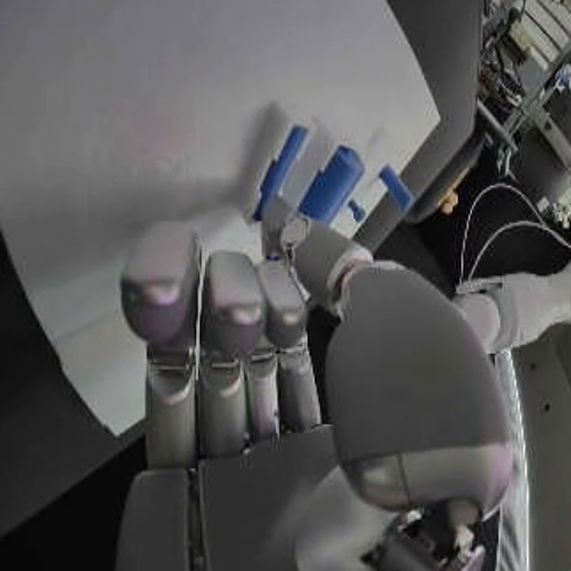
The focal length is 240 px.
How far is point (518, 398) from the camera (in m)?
1.958
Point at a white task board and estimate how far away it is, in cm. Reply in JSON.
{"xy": [149, 64], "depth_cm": 4.9}
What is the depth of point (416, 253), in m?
2.473
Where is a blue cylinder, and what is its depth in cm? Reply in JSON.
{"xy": [329, 184], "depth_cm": 13.9}
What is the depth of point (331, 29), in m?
0.083
